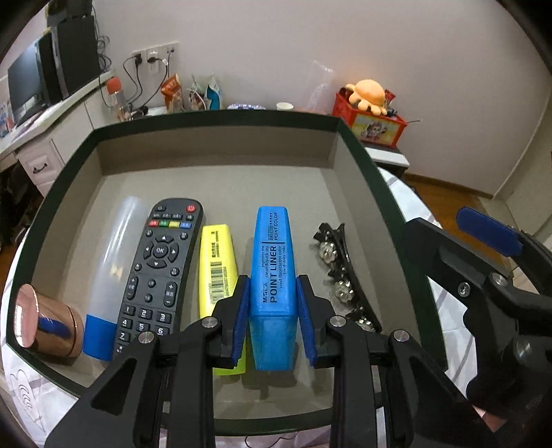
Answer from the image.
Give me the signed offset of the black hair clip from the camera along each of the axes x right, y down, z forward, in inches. [1.9, 1.3, 5.5]
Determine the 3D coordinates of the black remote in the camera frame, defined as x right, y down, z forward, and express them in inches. [-3.0, 1.0, 4.9]
